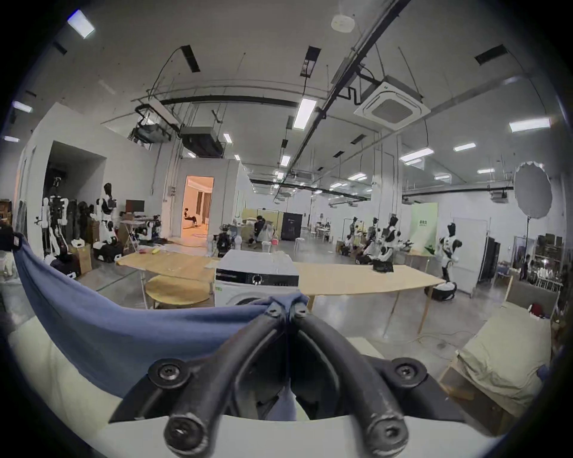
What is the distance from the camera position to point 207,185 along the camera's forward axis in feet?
19.63

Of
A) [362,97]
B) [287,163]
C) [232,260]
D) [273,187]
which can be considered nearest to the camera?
[232,260]

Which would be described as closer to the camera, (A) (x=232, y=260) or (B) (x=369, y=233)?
(A) (x=232, y=260)

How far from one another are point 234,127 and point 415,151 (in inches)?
282.38

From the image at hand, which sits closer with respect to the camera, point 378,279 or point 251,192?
point 378,279

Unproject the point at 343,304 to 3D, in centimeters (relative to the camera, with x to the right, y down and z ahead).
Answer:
(90.3, 120.0, 244.7)

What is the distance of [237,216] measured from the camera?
6.53m

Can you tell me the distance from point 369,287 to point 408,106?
279.8 centimetres

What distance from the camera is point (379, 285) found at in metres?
1.29

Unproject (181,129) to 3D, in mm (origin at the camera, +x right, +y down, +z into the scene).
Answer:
(-3162, -2988, 3876)

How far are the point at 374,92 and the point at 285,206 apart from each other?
6.28 meters

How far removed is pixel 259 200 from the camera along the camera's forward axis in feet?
25.51

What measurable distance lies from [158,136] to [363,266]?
20.924ft

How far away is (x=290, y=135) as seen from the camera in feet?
23.95

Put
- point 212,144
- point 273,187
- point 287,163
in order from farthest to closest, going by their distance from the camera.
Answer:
point 273,187, point 287,163, point 212,144

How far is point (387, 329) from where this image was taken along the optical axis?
1701 millimetres

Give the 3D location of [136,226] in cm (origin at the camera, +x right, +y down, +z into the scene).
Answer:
(-381.7, -6.8, 320.6)

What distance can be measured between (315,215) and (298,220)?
87.3cm

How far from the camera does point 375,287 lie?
1241mm

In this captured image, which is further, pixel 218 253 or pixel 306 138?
pixel 306 138

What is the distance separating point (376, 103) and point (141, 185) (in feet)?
21.56

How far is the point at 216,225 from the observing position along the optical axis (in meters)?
5.76

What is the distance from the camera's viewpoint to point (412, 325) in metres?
1.71
